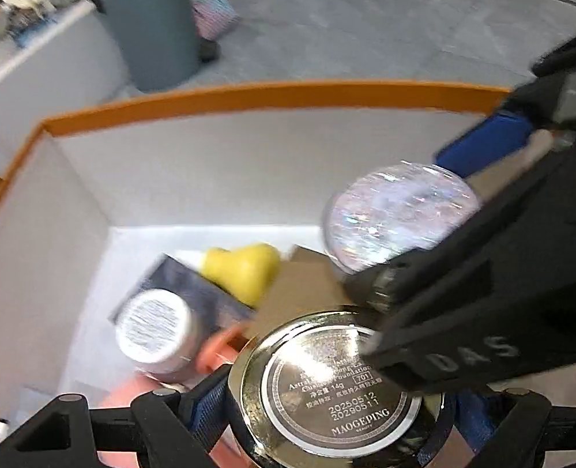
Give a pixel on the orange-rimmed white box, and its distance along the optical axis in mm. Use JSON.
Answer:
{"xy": [227, 95], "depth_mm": 217}

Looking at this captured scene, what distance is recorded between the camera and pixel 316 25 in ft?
4.28

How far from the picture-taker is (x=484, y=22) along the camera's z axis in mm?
1218

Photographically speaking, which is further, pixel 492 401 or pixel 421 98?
pixel 421 98

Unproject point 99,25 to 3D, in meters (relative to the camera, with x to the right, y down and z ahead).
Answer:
(-0.580, -0.627, 1.096)

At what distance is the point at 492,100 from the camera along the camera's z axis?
7.53 inches

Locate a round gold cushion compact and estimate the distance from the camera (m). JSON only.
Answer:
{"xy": [337, 398], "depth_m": 0.116}

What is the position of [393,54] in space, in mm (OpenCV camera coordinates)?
(287, -520, 1133)

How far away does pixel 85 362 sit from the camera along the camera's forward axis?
248 mm

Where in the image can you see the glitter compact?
(399, 214)

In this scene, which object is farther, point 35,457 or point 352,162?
point 352,162

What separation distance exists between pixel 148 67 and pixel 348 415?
1.25 meters

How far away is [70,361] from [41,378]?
2.6 centimetres

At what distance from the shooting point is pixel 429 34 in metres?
1.19

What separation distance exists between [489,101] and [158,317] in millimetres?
192

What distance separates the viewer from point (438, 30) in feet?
3.94

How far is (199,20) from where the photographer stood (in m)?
1.26

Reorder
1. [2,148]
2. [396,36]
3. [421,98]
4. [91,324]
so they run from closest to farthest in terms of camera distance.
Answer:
1. [421,98]
2. [91,324]
3. [2,148]
4. [396,36]

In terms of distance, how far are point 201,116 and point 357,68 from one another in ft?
3.23

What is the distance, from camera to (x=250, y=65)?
1200mm
